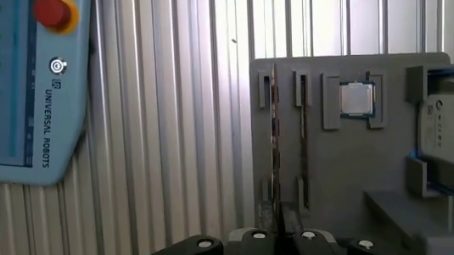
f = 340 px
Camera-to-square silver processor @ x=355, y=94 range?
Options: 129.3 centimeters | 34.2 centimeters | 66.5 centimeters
34.2 centimeters
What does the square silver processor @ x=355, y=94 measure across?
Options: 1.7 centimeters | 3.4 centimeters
3.4 centimeters
